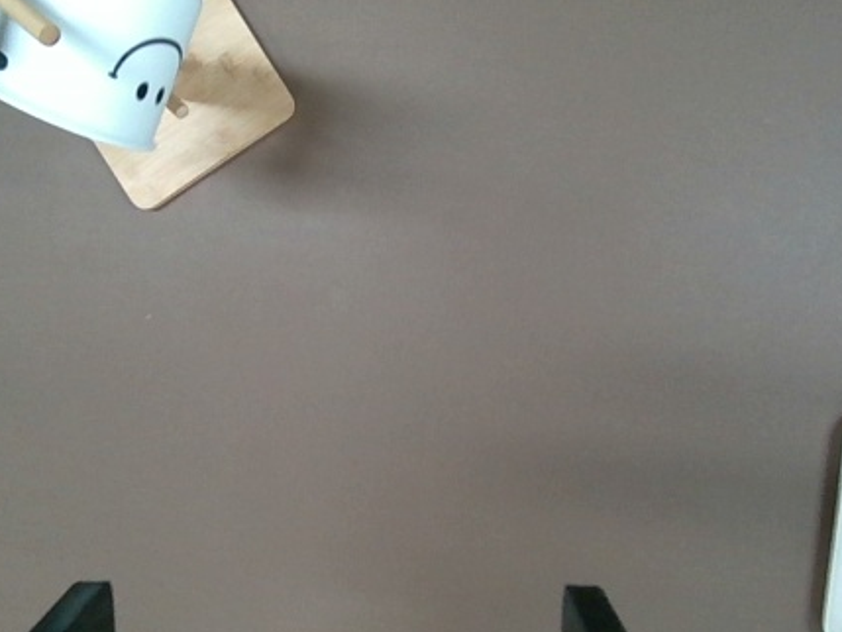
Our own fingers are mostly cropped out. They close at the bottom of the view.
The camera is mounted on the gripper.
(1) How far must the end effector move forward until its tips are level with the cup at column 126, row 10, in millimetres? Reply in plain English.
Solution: The along-axis distance from the fingertips to the cup at column 126, row 10 works out to 205 mm.
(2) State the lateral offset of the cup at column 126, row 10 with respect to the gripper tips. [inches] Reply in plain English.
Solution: Centering the tool tip on the cup at column 126, row 10 calls for a sideways translation of 4.4 in left.
